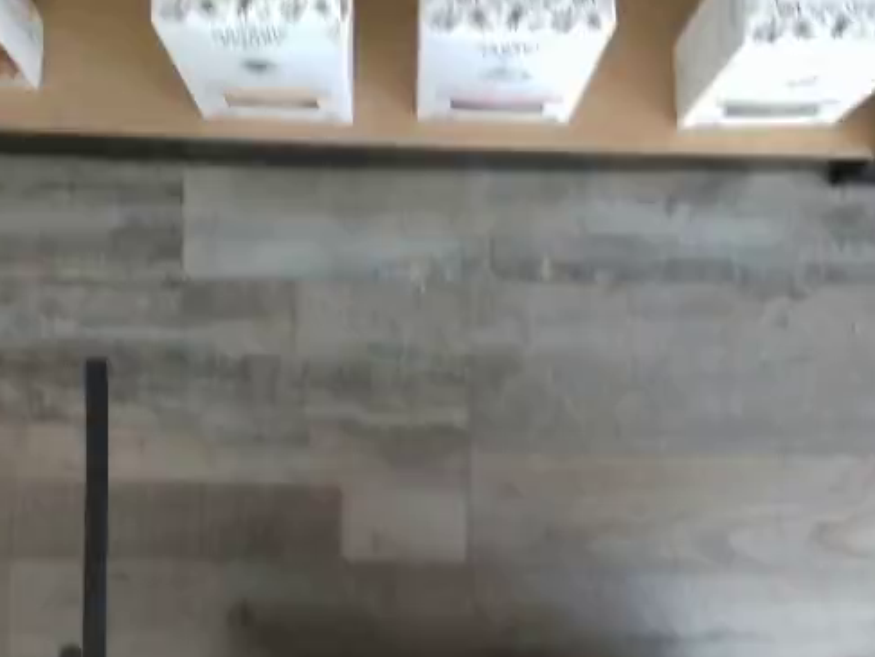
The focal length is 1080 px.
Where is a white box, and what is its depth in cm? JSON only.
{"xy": [252, 35], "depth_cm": 69.9}
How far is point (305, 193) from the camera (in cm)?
93.4
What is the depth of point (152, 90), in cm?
86.3
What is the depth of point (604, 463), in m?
0.91
